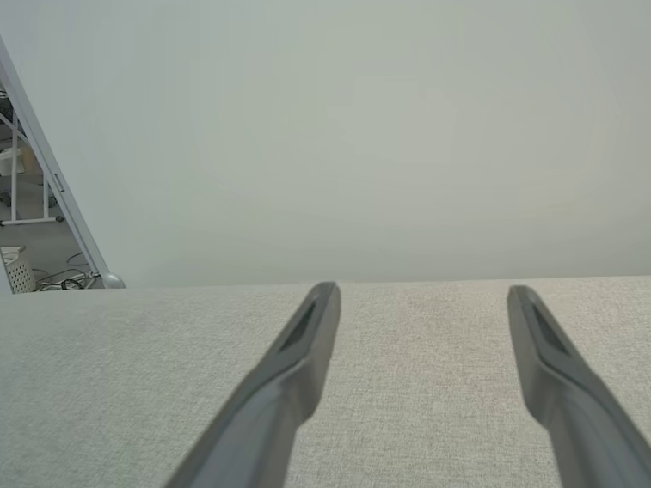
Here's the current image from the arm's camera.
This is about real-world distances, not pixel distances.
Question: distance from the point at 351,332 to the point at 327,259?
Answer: 35.5 cm.

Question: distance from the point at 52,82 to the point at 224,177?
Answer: 32.4 cm.

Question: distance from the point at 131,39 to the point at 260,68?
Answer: 20.7 cm.

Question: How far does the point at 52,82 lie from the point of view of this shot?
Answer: 77.5 cm.

